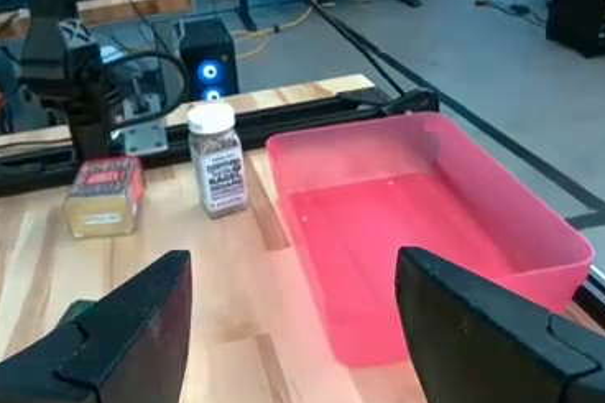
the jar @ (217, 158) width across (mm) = 48
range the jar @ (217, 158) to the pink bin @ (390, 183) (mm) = 205
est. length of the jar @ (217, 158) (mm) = 115
